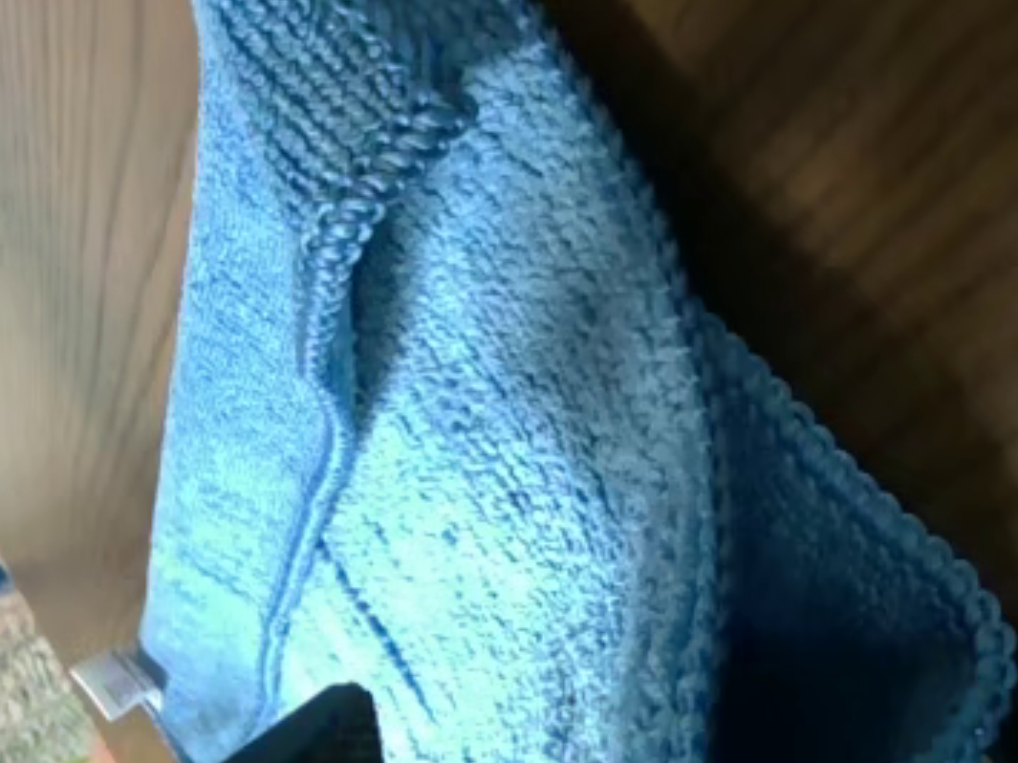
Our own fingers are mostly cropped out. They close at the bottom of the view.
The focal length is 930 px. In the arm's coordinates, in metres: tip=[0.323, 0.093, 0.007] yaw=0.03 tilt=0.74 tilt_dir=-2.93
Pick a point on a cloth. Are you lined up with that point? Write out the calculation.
Cloth: pixel (520, 517)
Where the gripper would land, going straight down: (689, 715)
Offset right in the image: about -0.033 m
Offset up in the image: about 0.005 m
Image right, in the arm's axes = (cos(yaw), sin(yaw)) = (cos(0.03), sin(0.03)) = (1.000, 0.030)
Image up, in the arm's axes = (-sin(yaw), cos(yaw)) = (-0.030, 1.000)
Move = offset right * image right + offset up * image up = -0.033 * (1.000, 0.030) + 0.005 * (-0.030, 1.000) = (-0.033, 0.004) m
New position = tip + move = (0.323, 0.093) + (-0.033, 0.004) = (0.290, 0.097) m
Distance to move = sqrt((-0.033)^2 + 0.004^2) = 0.033 m
Lined up (within 0.02 m)? 0.033 >= 0.02, so no
